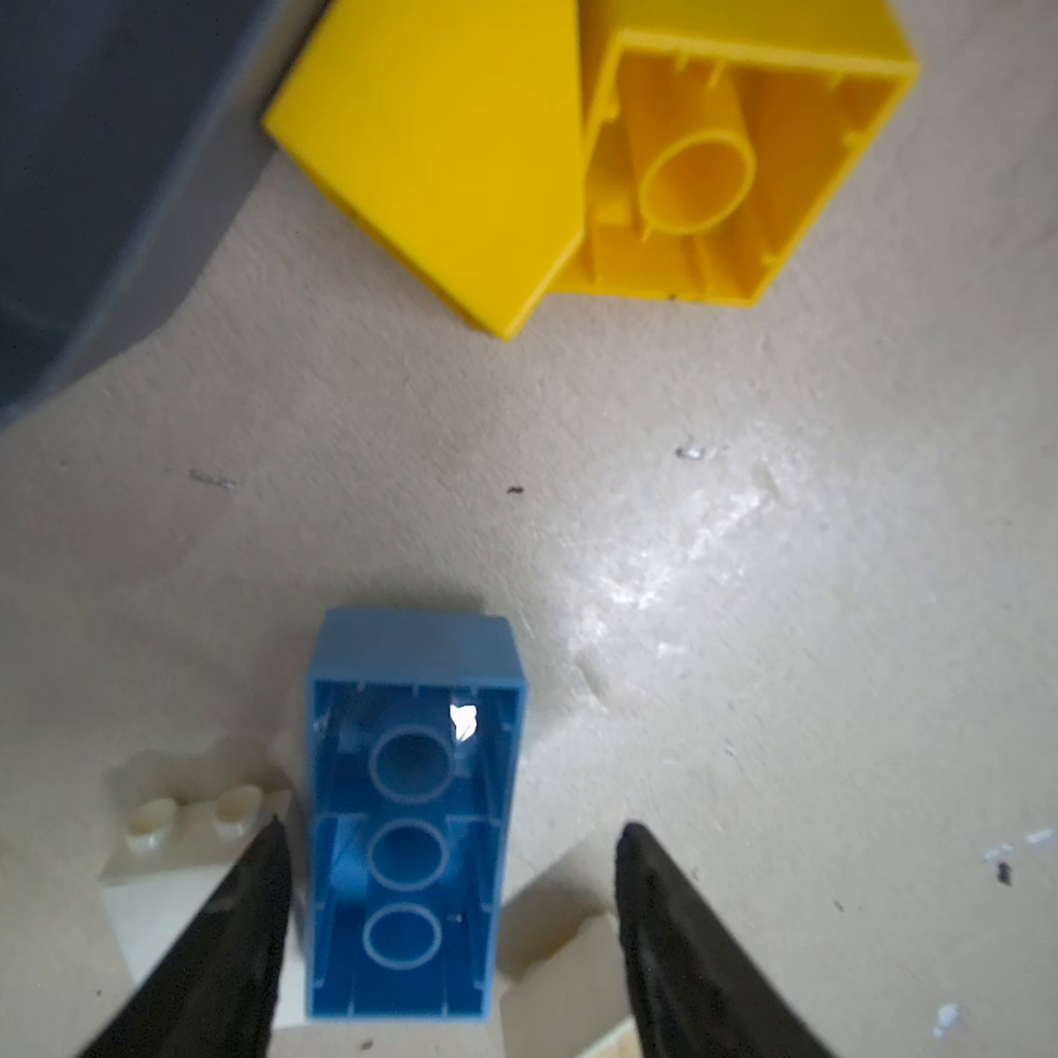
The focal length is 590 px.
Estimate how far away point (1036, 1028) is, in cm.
14.5
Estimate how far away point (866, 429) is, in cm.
10.0
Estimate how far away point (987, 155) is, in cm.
8.9
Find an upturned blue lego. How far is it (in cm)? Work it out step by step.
Position in the image: (413, 924)
Endpoints: (309, 815), (510, 815)
Size in the image = 510 - 309 = 201 px
Physical size ≈ 3.1 cm
Distance = focal length × physical size / size in the image = 590 × 3.1 / 201 = 9.1 cm
